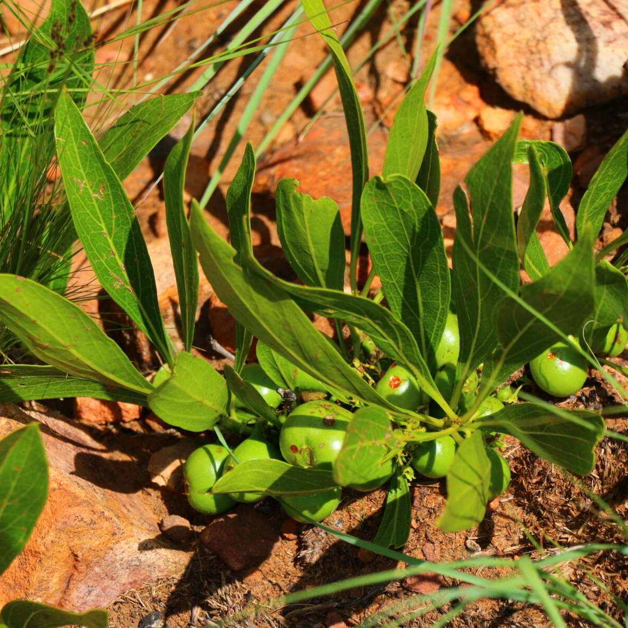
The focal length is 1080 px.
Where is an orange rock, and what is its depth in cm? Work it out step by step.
Location: (105, 410)
Endpoints: (74, 409), (139, 412)
Apparent size = √((139 - 74)² + (412 - 409)²) = 65 px
Actual size ≈ 2.3 cm
Distance from the camera = focal length × actual size / apparent size = 1080 × 2.3 / 65 = 38.2 cm
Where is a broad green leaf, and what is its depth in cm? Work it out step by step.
Location: (107, 224)
Endpoints: (59, 97), (170, 362)
Apparent size = √((170 - 59)² + (362 - 97)²) = 287 px
Actual size ≈ 8.2 cm
Distance from the camera = focal length × actual size / apparent size = 1080 × 8.2 / 287 = 30.9 cm
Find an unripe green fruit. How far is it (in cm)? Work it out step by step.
Location: (252, 453)
Endpoints: (237, 500), (263, 423)
Apparent size = √((263 - 237)² + (500 - 423)²) = 81 px
Actual size ≈ 2.4 cm
Distance from the camera = focal length × actual size / apparent size = 1080 × 2.4 / 81 = 32.0 cm
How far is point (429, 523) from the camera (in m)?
0.313
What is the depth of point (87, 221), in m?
0.305
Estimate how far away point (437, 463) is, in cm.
29.7
